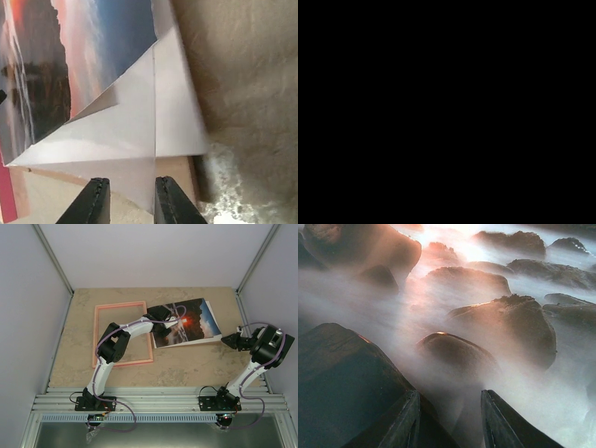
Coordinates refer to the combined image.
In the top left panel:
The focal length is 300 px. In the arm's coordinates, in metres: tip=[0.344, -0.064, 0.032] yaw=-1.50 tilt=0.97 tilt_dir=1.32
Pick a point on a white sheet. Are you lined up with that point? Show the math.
White sheet: at (180, 116)
Going straight down, the gripper lands at: (184, 175)
Gap right in the image ≈ -0.002 m
Gap up in the image ≈ 0.022 m
Image right, in the arm's axes = (cos(yaw), sin(yaw)) = (cos(-1.50), sin(-1.50)) = (0.071, -0.997)
Image up, in the arm's axes = (-sin(yaw), cos(yaw)) = (0.997, 0.071)
Move = gap right × image right + gap up × image up = -0.002 × (0.071, -0.997) + 0.022 × (0.997, 0.071) = (0.022, 0.004) m
Goal = tip + move = (0.344, -0.064) + (0.022, 0.004) = (0.366, -0.060) m
Distance to move = √(0.022² + 0.004²) = 0.022 m
Lined up (within 0.02 m)? 0.022 ≥ 0.02, so no
